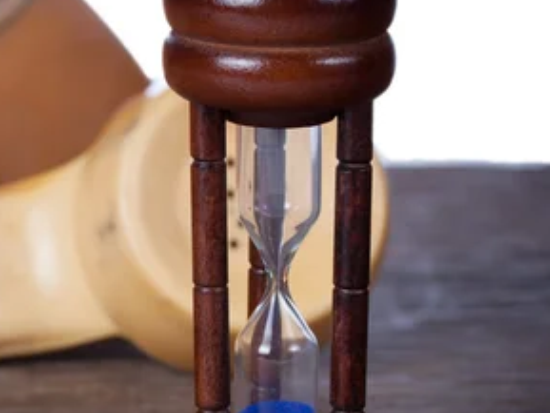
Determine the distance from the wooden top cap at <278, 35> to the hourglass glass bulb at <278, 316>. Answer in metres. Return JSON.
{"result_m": 0.057}
